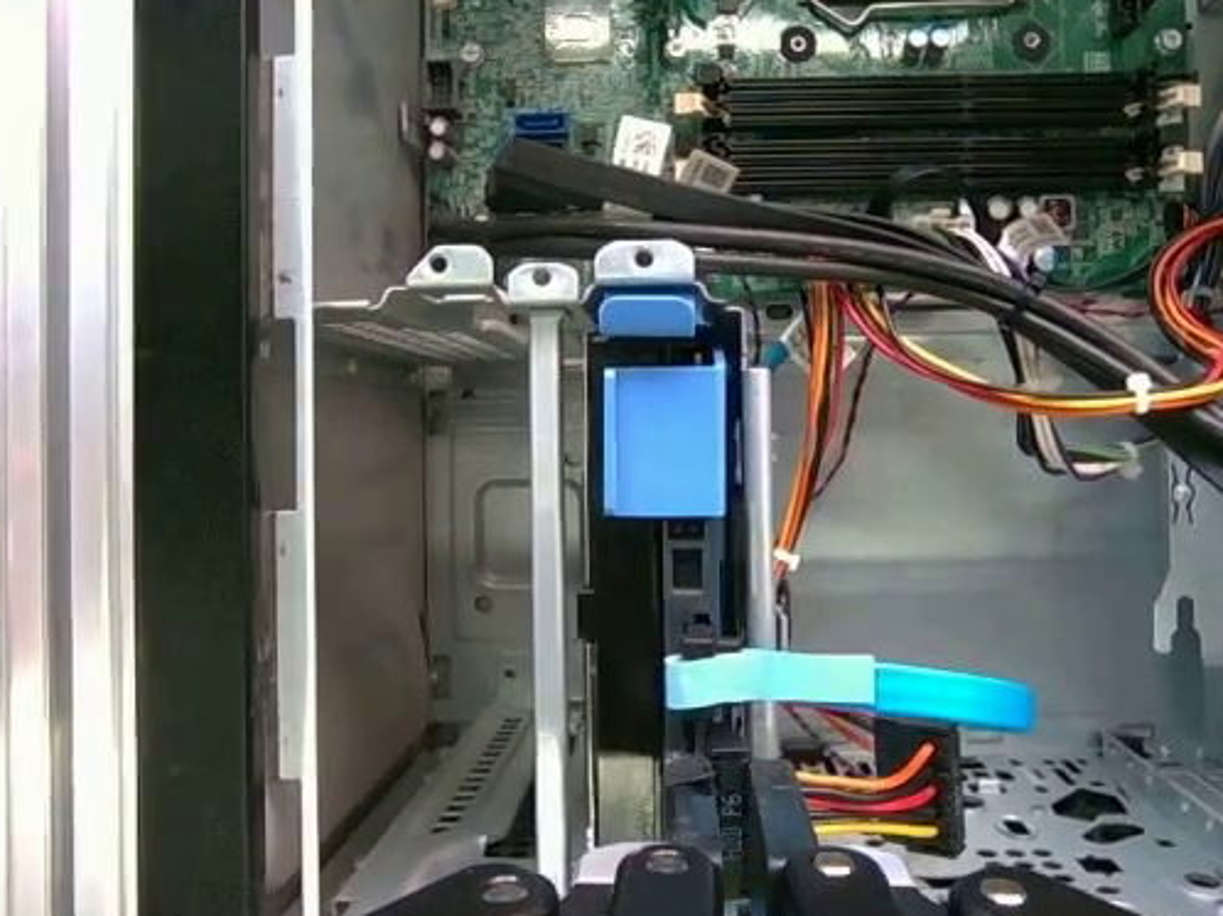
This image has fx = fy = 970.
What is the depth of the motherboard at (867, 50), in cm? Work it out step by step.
True span ≈ 24.3 cm
Endpoints: (428, 50), (1184, 50)
Span in the image = 1184 − 428 = 756 px
Depth = focal length × true span ÷ span in the image = 970 × 24.3 ÷ 756 = 31.2 cm
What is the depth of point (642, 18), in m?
0.313
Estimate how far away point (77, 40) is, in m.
0.332
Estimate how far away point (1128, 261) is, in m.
0.308
